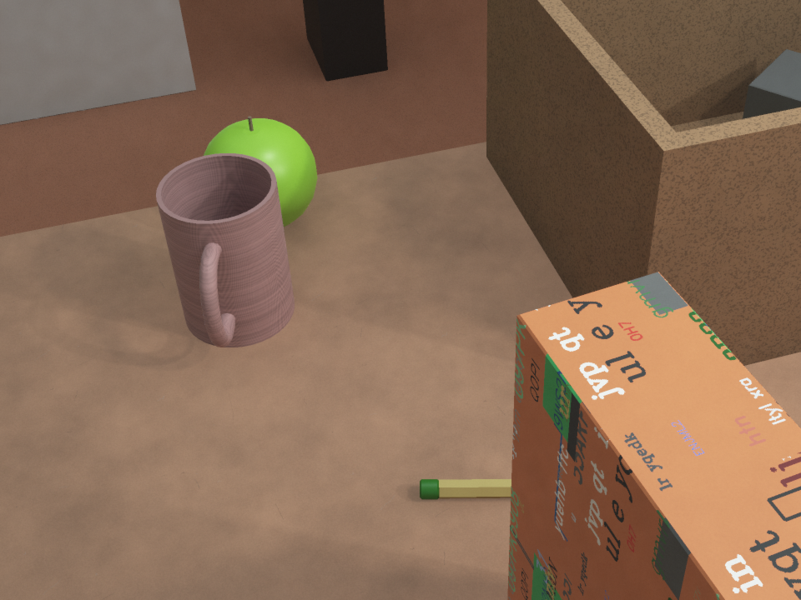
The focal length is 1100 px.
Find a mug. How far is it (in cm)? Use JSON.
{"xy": [228, 248], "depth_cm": 63.7}
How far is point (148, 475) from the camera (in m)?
0.61
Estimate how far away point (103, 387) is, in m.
0.67
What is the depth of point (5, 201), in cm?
233.4
